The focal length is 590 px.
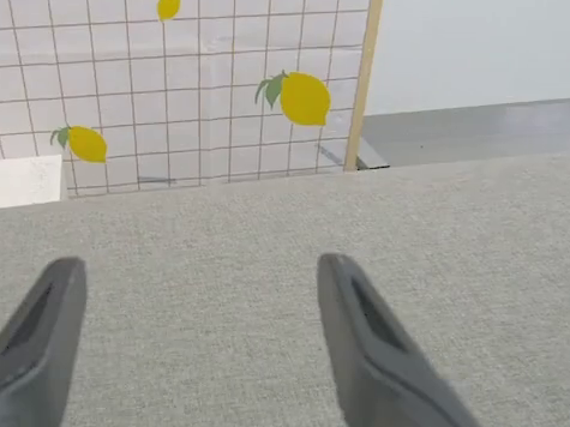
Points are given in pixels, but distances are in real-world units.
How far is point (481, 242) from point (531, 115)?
1.06m

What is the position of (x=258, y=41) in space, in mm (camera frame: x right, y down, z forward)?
(-38, -243, 841)

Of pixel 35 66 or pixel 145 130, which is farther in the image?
pixel 145 130

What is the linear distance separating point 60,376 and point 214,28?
783mm

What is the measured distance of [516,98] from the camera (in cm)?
127.4

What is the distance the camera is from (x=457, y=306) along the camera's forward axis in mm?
300

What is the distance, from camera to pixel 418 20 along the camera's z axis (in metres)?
1.11

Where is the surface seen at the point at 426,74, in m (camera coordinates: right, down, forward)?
(0.261, -0.261, 1.173)

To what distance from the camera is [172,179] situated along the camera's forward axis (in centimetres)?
90.9

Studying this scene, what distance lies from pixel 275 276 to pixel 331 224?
63 mm

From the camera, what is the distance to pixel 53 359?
0.08m

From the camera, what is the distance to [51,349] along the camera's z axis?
0.261 ft

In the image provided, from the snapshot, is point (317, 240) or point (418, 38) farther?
point (418, 38)

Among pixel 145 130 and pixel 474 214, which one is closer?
pixel 474 214

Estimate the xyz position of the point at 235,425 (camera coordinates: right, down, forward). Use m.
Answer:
(-0.019, 0.082, 0.226)

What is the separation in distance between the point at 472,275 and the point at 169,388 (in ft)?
0.56

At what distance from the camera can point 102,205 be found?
36.4 cm

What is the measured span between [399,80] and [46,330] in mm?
1139

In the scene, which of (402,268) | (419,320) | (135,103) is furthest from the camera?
(135,103)

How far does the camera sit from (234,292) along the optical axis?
29.5 centimetres

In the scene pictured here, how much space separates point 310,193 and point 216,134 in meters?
0.54

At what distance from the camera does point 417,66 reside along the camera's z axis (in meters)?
1.16

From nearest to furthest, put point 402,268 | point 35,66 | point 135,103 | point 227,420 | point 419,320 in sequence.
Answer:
point 227,420
point 419,320
point 402,268
point 35,66
point 135,103
